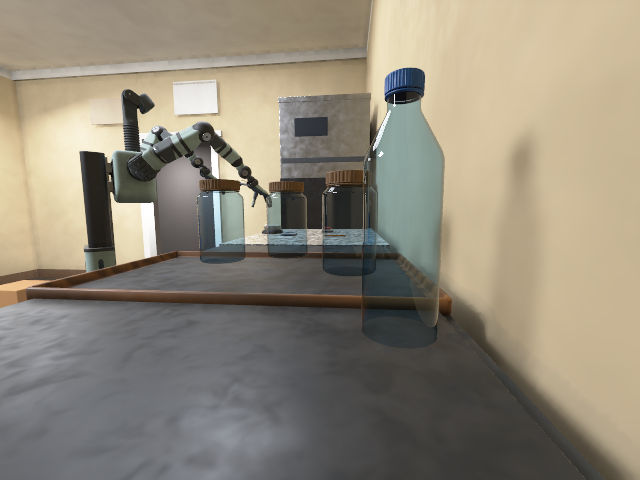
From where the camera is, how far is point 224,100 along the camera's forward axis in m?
3.70

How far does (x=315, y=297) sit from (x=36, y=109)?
5.79 meters

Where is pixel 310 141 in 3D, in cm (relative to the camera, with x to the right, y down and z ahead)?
(-7.4, -76.8, 215.8)

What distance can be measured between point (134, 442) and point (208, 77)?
4.42 meters

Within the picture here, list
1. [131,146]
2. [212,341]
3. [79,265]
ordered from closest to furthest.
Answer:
[212,341]
[131,146]
[79,265]

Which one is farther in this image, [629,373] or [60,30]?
[60,30]

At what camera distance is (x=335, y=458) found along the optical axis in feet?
0.54

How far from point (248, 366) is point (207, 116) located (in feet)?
13.73

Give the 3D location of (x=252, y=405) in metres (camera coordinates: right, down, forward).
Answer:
(-0.051, 0.124, 0.208)

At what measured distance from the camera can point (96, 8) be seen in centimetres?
273.1

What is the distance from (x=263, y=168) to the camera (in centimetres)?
374.8

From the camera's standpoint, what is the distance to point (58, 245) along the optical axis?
4.21m

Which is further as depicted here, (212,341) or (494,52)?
(494,52)

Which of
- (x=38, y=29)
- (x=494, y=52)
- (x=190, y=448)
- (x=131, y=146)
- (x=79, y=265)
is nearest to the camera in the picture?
(x=190, y=448)

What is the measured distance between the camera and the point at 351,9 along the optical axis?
276.9 centimetres

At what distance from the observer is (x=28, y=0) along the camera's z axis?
2.62 meters

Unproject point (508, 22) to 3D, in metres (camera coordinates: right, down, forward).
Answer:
(0.239, -0.276, 0.351)

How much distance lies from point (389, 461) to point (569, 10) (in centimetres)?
39.8

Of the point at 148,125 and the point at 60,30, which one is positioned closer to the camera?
the point at 60,30

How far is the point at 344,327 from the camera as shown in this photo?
34.4 centimetres

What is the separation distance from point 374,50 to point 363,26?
1.03 metres

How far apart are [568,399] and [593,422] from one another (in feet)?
0.09

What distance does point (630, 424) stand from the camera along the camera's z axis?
197mm
